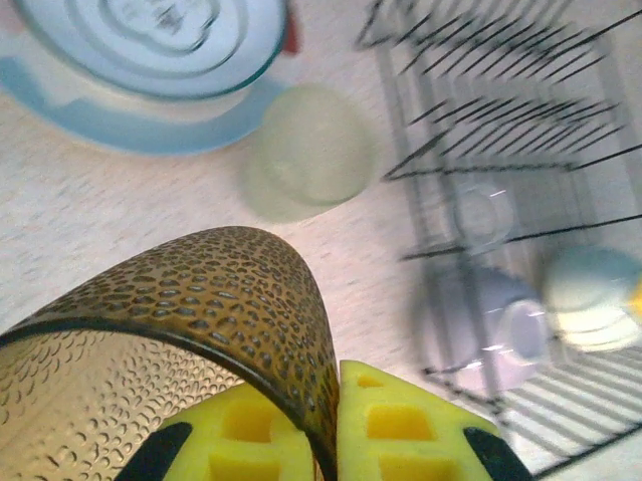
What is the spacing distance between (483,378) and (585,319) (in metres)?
0.149

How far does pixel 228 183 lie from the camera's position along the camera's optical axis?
33.4 centimetres

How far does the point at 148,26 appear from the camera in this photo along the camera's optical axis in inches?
12.06

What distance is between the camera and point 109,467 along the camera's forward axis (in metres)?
0.105

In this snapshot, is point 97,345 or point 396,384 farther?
point 97,345

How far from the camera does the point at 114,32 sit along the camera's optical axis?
0.296 meters

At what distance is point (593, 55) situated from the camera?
0.553 metres

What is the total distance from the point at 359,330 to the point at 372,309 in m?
0.023

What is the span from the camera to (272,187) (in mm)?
252

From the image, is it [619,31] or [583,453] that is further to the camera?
[619,31]

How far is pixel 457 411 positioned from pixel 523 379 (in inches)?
11.62

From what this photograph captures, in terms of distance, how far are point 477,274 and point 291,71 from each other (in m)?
0.243

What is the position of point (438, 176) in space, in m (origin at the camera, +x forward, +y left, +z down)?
(0.416, -0.125, -0.068)

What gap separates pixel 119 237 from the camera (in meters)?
0.297

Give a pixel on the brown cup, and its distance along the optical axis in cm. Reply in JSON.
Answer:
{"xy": [201, 331], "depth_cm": 6.6}

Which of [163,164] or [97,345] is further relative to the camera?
[163,164]

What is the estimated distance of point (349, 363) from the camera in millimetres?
89

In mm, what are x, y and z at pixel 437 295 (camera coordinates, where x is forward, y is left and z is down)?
(340, -102, 48)
